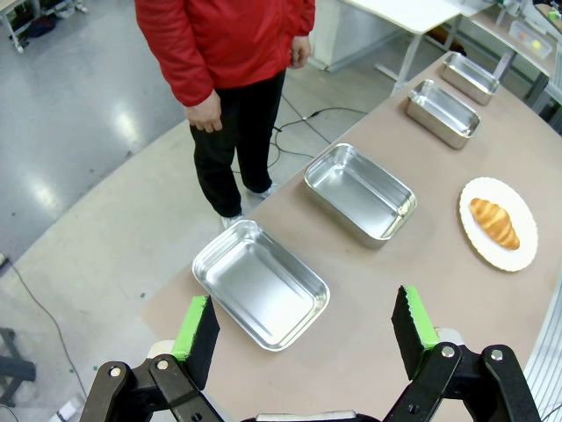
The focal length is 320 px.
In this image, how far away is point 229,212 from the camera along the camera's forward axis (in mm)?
1445

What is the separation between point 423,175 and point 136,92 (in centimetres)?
205.2

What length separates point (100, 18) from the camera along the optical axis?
2.59m

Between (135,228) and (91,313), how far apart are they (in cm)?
48.7

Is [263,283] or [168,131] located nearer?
[263,283]

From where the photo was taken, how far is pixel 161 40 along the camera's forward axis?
534 mm

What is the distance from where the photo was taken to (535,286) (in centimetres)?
51.1

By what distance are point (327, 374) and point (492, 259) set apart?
383 mm

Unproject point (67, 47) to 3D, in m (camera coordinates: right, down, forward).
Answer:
(-2.128, -1.677, 2.337)

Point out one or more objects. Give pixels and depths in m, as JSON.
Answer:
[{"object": "bread", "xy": [494, 223], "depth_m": 0.531}]

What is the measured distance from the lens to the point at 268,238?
1.579ft

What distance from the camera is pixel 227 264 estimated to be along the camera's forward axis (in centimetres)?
50.4

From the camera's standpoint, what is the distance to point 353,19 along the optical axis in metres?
1.84

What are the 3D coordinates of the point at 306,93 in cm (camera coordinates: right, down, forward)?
(17.1, -81.2, 201.3)

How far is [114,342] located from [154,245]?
19.94 inches

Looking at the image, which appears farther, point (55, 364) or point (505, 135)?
point (55, 364)

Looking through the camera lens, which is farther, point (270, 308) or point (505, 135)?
point (505, 135)

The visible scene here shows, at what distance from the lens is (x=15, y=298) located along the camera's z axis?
125.6 centimetres
